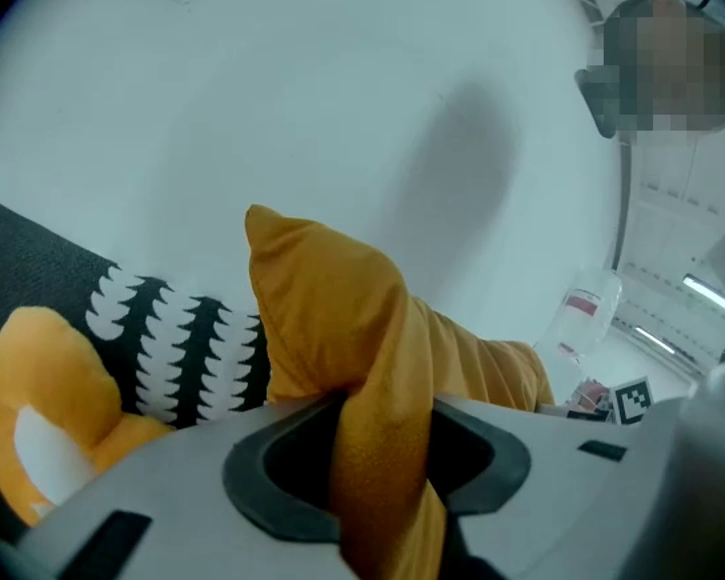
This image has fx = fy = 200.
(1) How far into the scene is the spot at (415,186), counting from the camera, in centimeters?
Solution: 25.2
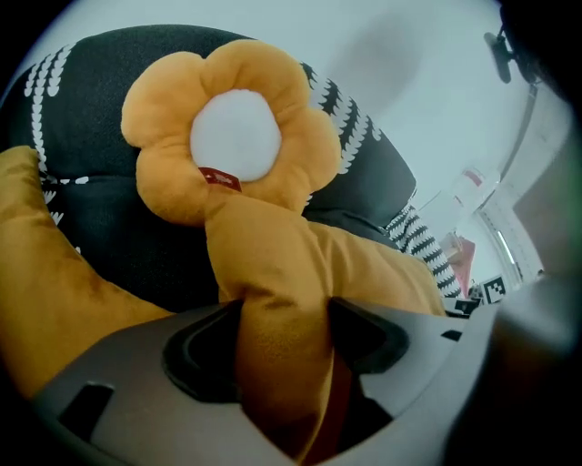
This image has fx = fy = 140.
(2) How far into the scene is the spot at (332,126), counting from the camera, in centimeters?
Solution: 17.1
